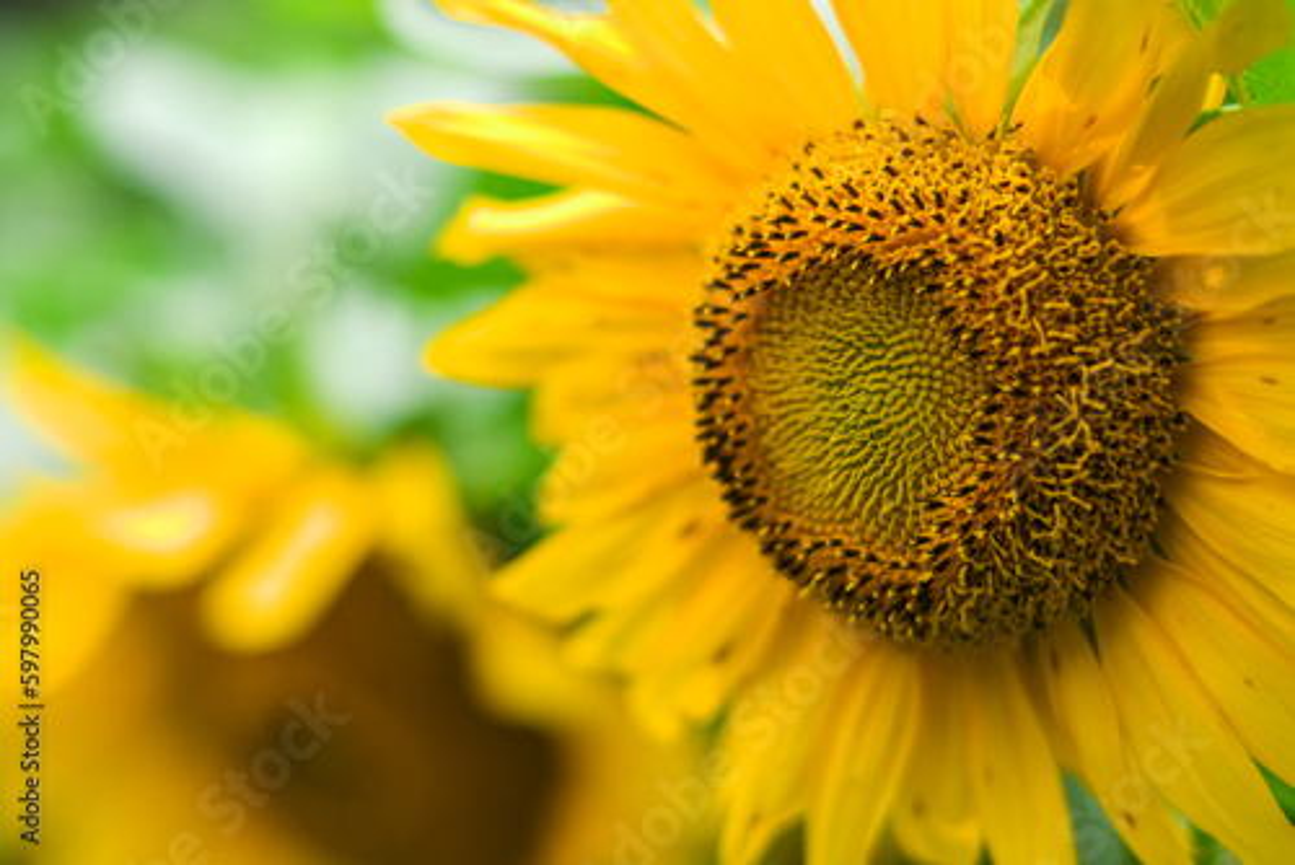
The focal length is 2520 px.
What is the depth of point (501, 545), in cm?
57.1
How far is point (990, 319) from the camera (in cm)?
45.1
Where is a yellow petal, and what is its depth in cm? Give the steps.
Pixel: (576, 151)
Edge pixels: (392, 117), (731, 179)
Size in the image = √((731 − 392)² + (179 − 117)²) = 345 px
True size ≈ 6.7 cm
Distance from the camera = focal length × true size ÷ size in the image = 2520 × 6.7 ÷ 345 = 48.9 cm
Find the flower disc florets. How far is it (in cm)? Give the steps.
Pixel: (938, 387)
Edge pixels: (819, 143), (1052, 620)
Size in the image = √((1052 − 819)² + (620 − 143)²) = 531 px
True size ≈ 9.7 cm
Distance from the camera = focal length × true size ÷ size in the image = 2520 × 9.7 ÷ 531 = 46.0 cm
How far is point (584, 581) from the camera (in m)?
0.525
